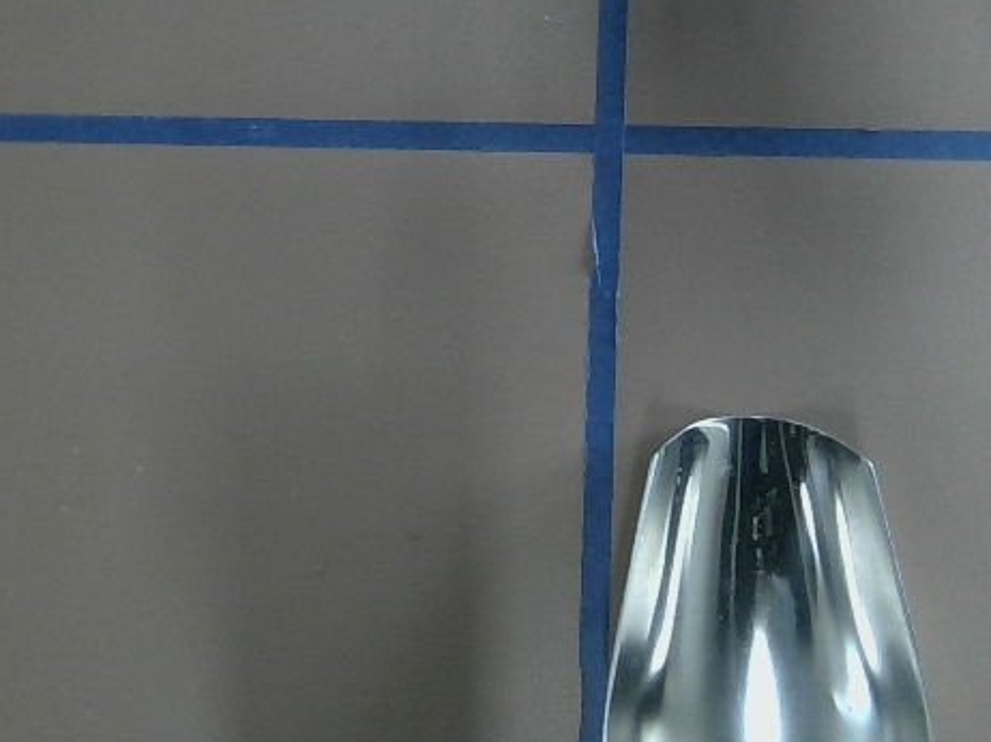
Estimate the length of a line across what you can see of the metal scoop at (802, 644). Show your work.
Real size ≈ 9.6 cm
Opposite edges: (614, 644), (914, 644)
Size in the image = 914 − 614 = 300 px
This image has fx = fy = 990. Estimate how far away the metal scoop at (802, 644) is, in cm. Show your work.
Depth = focal length × real size / size in the image = 990 × 9.6 / 300 = 31.7 cm
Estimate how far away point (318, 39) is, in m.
0.34
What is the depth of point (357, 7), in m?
0.34
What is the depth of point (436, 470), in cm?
33.7
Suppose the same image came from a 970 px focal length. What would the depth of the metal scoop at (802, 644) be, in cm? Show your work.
Depth = focal length × real size / size in the image = 970 × 9.6 / 300 = 31.0 cm
